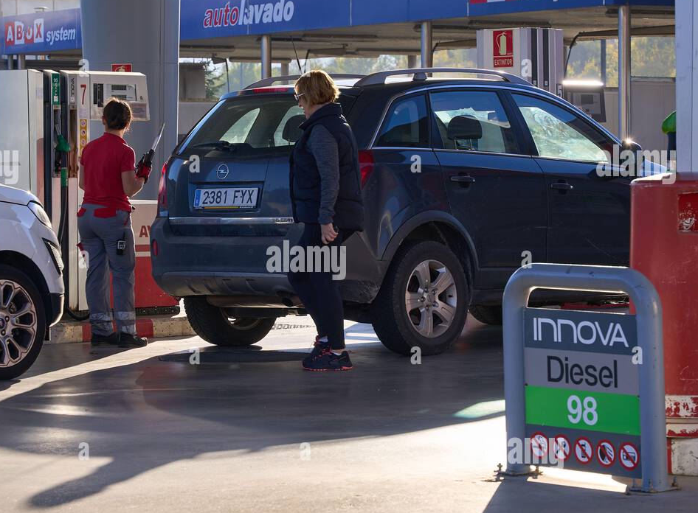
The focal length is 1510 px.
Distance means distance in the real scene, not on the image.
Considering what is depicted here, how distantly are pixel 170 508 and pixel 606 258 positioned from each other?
21.5 feet

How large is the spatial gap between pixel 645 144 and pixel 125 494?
23313mm

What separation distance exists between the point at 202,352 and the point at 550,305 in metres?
2.82

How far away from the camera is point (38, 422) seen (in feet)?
26.7

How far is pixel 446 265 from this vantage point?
10862mm

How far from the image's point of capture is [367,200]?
10365 millimetres

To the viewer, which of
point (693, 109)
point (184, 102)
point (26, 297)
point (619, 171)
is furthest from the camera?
point (184, 102)

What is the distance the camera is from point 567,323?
6387 millimetres

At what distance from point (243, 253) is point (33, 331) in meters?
1.53

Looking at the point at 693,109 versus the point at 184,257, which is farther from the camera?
the point at 184,257

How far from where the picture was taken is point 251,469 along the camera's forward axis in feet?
22.0

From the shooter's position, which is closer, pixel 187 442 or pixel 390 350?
pixel 187 442

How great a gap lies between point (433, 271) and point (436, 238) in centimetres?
27

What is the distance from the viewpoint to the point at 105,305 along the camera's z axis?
12.0 m

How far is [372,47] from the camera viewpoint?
35.6m

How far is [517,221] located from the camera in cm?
1127

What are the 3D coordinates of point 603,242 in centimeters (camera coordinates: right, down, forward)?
(197, -10, 1176)

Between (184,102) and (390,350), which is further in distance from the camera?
(184,102)

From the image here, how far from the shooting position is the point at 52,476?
6607mm

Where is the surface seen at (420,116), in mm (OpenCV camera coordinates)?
(511, -1010, 10908)

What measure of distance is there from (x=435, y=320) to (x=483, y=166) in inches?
46.6

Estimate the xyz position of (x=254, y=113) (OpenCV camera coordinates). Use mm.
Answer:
(-683, -1042, 10984)

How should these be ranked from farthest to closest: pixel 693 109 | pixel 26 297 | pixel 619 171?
pixel 619 171 > pixel 26 297 > pixel 693 109
